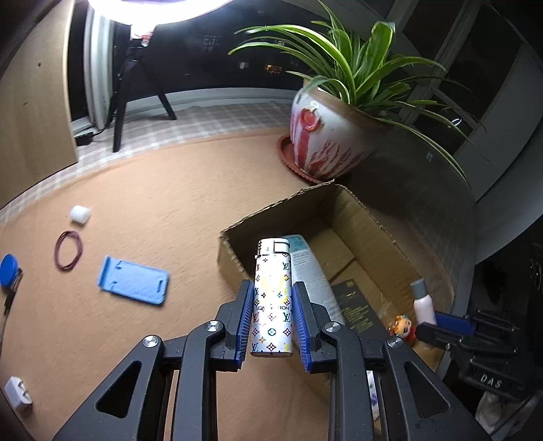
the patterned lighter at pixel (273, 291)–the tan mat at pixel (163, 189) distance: 21.7 cm
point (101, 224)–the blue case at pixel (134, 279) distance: 9.3 cm
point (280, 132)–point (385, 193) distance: 26.1 cm
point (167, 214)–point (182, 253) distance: 5.7 cm
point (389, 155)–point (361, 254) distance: 46.6 cm
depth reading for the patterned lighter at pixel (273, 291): 11.4 cm
